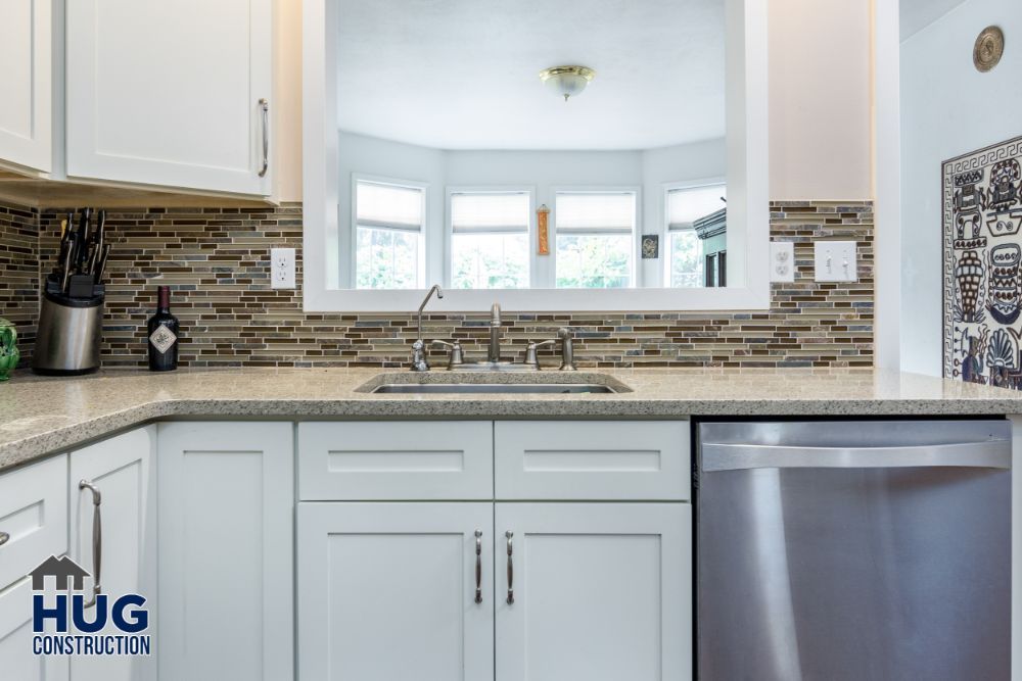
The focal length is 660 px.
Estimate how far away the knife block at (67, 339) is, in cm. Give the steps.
Edge pixels: (46, 295), (46, 374)
Actual size ≈ 20.0 cm
Size in pixels = 374 - 295 = 79 px
Distance from the camera = focal length × actual size / size in pixels = 660 × 20.0 / 79 = 167.1 cm
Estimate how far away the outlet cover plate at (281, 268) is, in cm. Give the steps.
Edge pixels: (283, 247), (282, 289)
Actual size ≈ 11.9 cm
Size in pixels = √((283 - 282)² + (289 - 247)²) = 42 px
Distance from the camera = focal length × actual size / size in pixels = 660 × 11.9 / 42 = 187.0 cm
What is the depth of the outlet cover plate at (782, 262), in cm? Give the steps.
Edge pixels: (782, 241), (782, 283)
Actual size ≈ 11.9 cm
Size in pixels = 283 - 241 = 42 px
Distance from the camera = focal length × actual size / size in pixels = 660 × 11.9 / 42 = 187.0 cm
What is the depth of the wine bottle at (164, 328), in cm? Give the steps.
Edge pixels: (162, 285), (162, 371)
Actual size ≈ 23.2 cm
Size in pixels = 371 - 285 = 86 px
Distance from the camera = focal length × actual size / size in pixels = 660 × 23.2 / 86 = 178.0 cm
